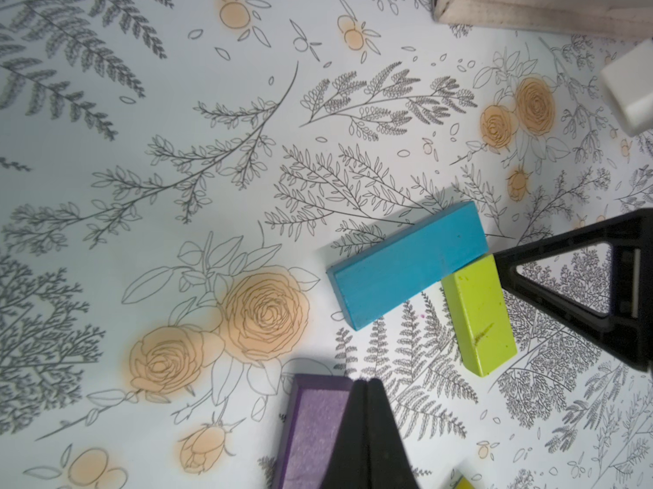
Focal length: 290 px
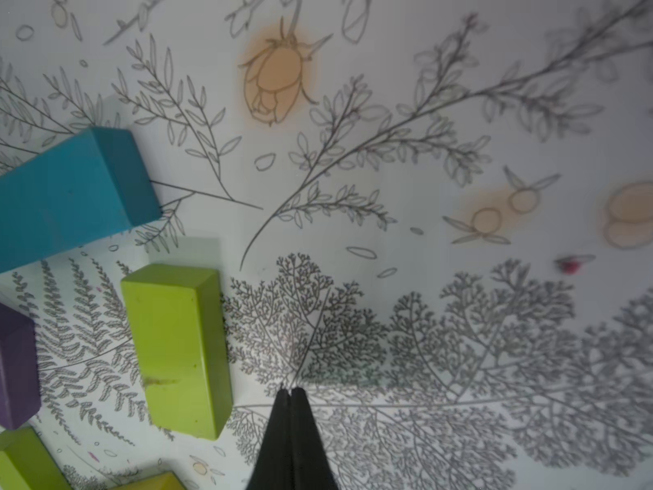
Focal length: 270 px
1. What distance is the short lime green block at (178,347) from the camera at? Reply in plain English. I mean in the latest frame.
The short lime green block at (178,347) has a depth from the camera of 9.4 cm.
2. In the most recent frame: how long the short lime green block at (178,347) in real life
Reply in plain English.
Tip to tip, the short lime green block at (178,347) measures about 6.2 cm.
